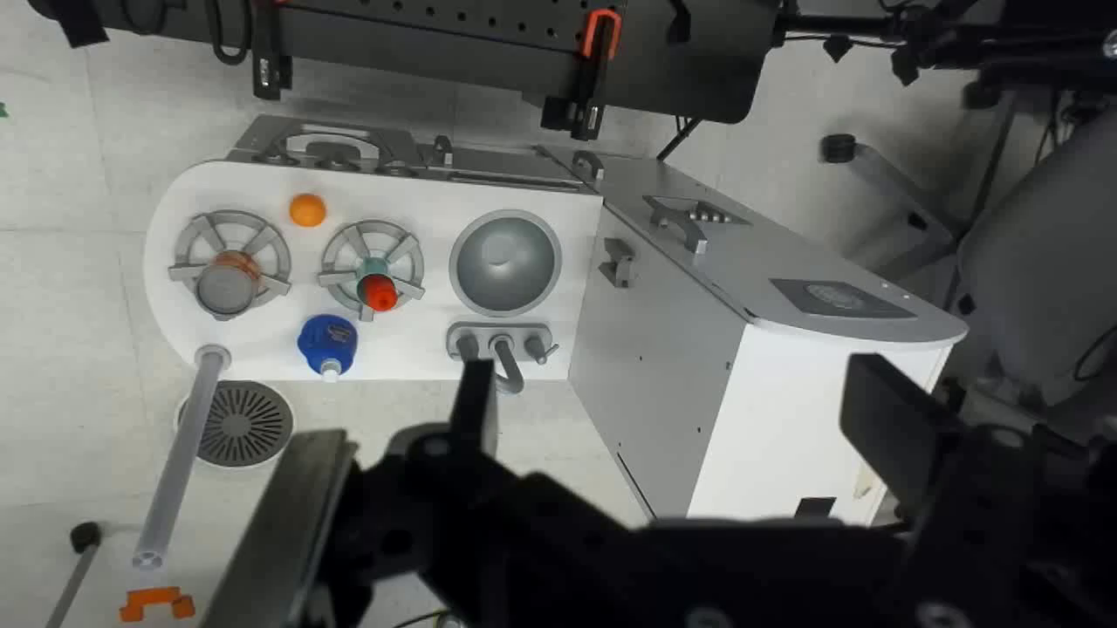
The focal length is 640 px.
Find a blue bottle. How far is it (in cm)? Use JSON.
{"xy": [327, 338], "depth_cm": 85.6}
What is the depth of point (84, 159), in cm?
111.4
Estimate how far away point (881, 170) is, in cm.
143.9
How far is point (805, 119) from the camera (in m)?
1.411
